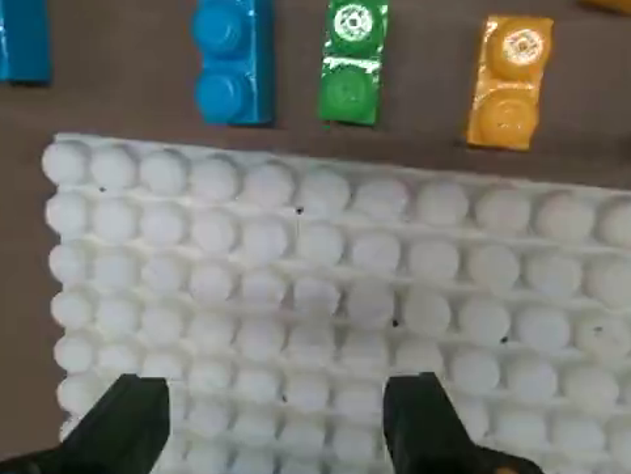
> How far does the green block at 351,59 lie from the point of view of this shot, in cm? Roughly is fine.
Roughly 25 cm from the viewpoint.
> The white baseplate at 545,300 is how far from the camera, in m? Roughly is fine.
The white baseplate at 545,300 sits about 0.28 m away.
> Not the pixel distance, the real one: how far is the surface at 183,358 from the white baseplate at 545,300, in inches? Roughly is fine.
About 9 in, straight-line.
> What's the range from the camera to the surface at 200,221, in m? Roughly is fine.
It's roughly 0.29 m from the lens.
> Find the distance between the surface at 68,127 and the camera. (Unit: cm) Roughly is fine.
Depth: 33 cm.
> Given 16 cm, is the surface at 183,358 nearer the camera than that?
no
